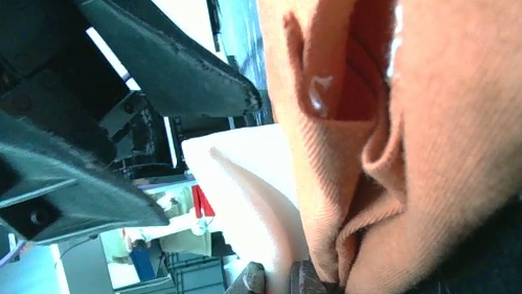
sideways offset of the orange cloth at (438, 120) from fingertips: 1.2 in to the right.
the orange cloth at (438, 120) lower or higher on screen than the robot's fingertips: Higher.
